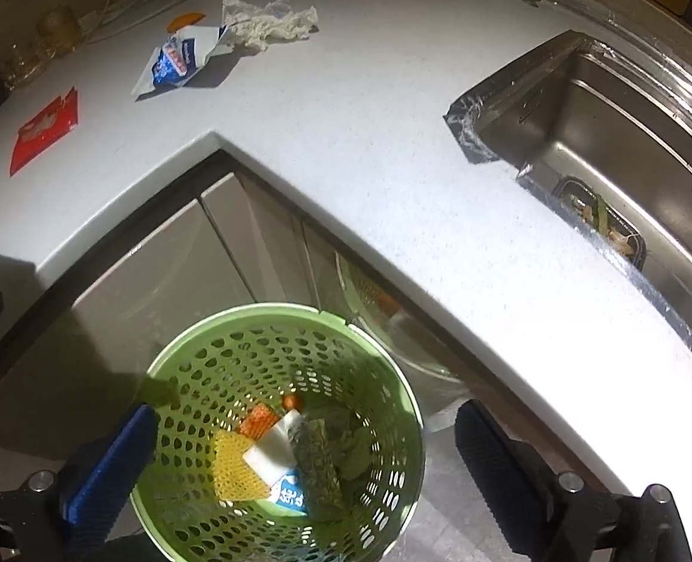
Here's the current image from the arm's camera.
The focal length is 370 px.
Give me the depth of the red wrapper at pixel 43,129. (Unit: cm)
25.8cm

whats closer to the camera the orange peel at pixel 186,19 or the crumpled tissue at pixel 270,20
the crumpled tissue

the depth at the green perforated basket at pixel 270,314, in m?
0.336m

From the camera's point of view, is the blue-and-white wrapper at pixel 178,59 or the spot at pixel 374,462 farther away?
the spot at pixel 374,462

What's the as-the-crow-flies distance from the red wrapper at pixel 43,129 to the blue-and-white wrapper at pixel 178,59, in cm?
16.5cm

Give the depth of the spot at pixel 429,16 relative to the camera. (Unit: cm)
32.7cm

